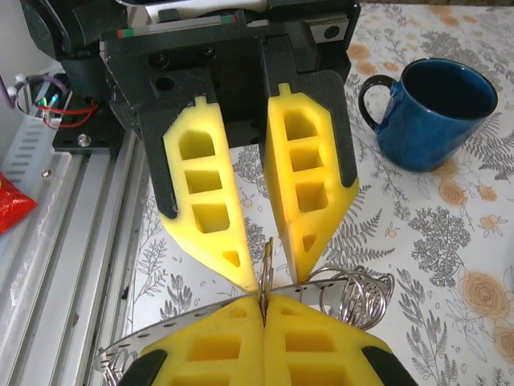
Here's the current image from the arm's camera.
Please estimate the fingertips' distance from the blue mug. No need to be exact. approximately 14 inches
